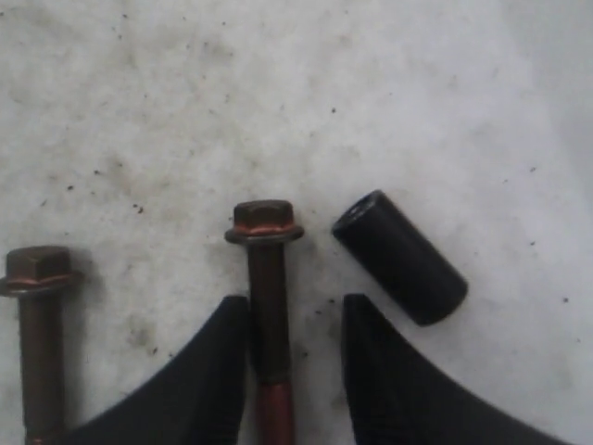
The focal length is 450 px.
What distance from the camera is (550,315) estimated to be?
0.129 metres

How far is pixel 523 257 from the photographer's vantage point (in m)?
0.129

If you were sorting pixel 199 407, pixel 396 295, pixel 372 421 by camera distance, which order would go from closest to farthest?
pixel 199 407, pixel 372 421, pixel 396 295

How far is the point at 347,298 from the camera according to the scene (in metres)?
0.113

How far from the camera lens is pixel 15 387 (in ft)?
0.404

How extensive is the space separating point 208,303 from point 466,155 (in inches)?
3.27

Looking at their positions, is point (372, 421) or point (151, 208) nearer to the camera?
point (372, 421)

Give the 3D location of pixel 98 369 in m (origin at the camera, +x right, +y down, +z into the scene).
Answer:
(-0.054, 0.045, 0.124)

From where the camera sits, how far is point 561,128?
130mm

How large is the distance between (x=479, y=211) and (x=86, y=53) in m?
0.117

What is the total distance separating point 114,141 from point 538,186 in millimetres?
119

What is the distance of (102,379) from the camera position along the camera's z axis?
124mm

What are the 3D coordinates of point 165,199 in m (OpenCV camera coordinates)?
(-0.036, 0.000, 0.125)

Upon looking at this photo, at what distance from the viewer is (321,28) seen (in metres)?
0.128

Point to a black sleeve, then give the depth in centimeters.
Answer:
(400,256), 11.1 centimeters

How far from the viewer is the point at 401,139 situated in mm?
128

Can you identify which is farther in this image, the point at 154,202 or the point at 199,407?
the point at 154,202

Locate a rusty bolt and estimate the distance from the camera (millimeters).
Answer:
(263, 223), 110 millimeters

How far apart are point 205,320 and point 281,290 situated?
2.5cm
